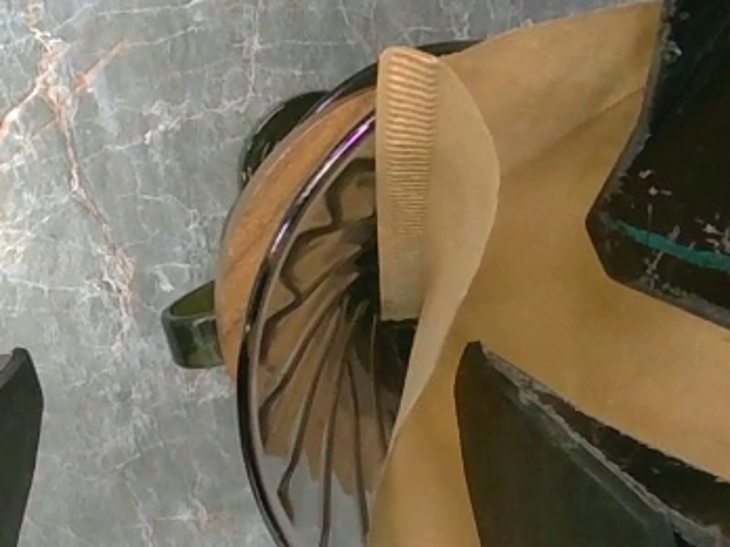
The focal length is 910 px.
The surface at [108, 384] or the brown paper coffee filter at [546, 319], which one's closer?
the brown paper coffee filter at [546, 319]

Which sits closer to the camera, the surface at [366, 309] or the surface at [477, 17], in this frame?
the surface at [366, 309]

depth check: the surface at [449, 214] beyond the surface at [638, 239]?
no

